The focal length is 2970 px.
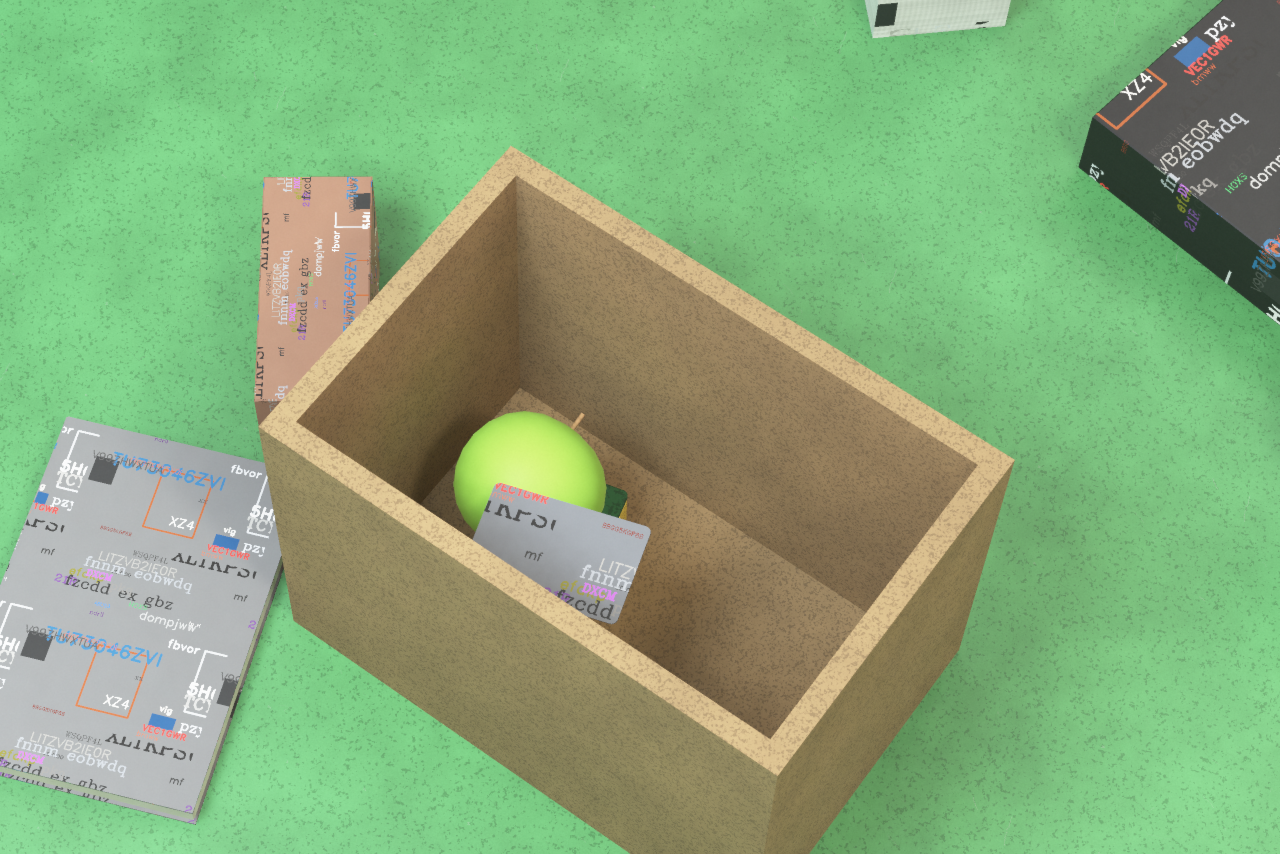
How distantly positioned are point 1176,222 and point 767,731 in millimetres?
397

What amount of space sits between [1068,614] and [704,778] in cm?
31.0

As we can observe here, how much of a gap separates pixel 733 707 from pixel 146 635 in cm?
31.5

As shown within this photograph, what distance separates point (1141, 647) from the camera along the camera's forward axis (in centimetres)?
161.0

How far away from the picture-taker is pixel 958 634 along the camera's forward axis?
1.572 metres

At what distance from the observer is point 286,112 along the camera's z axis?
176.2 centimetres

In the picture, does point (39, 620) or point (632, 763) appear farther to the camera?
point (39, 620)

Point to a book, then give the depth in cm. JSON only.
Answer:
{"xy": [133, 617], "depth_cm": 158.4}

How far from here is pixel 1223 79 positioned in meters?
1.725

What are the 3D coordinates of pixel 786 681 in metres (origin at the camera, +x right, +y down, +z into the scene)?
(0.079, 0.137, 1.591)

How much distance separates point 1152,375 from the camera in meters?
1.691

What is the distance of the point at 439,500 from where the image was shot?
163.8 cm

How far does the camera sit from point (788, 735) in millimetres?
1342

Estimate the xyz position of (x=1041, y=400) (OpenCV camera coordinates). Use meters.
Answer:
(0.228, -0.015, 1.681)

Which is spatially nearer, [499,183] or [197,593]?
[499,183]

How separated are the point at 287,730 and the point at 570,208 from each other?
1.067 ft

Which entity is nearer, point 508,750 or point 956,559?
point 956,559

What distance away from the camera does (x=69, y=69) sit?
5.815ft
